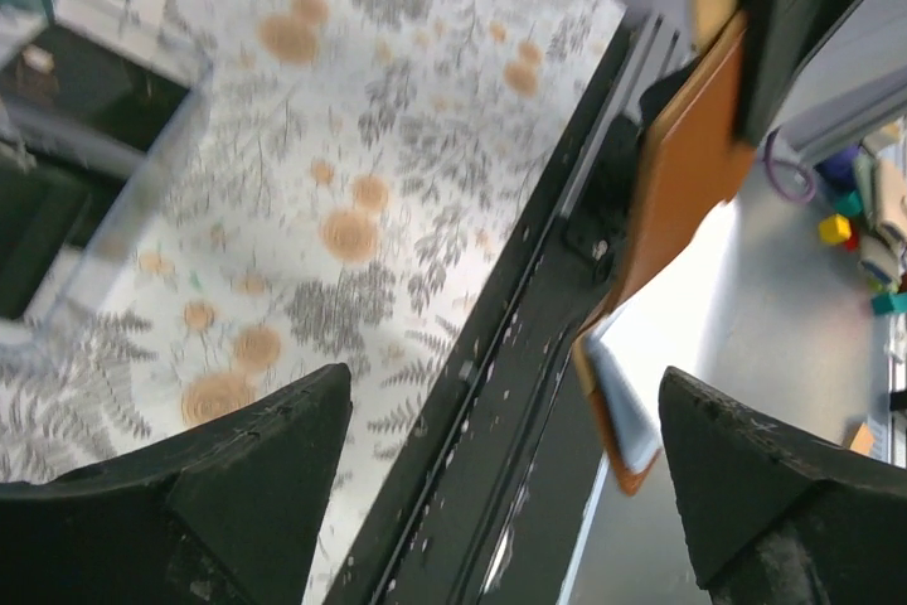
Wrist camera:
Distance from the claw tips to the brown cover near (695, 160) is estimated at 2.9 in.
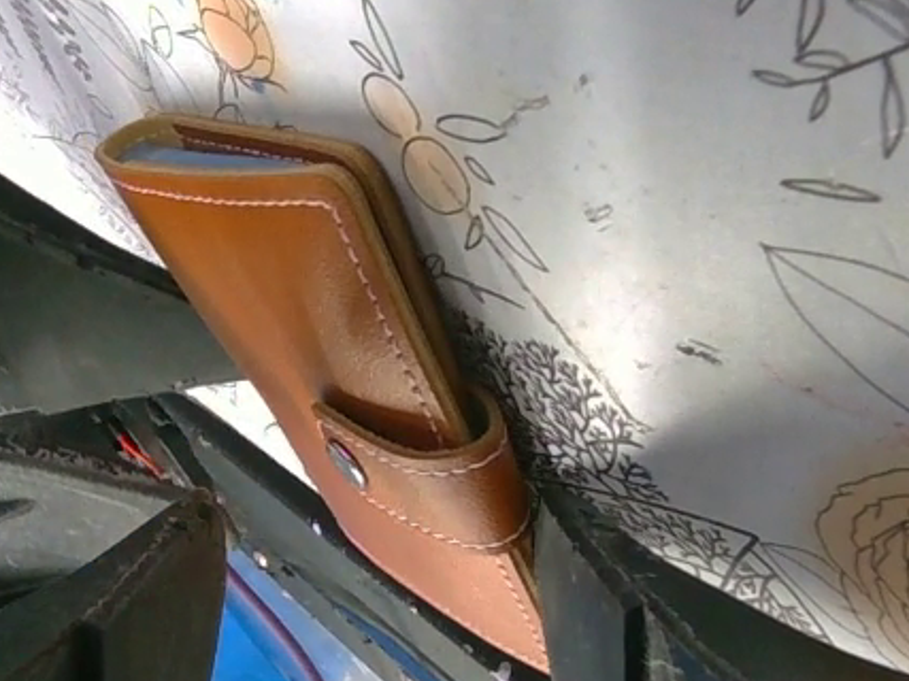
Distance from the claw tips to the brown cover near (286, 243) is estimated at 1.8 in.
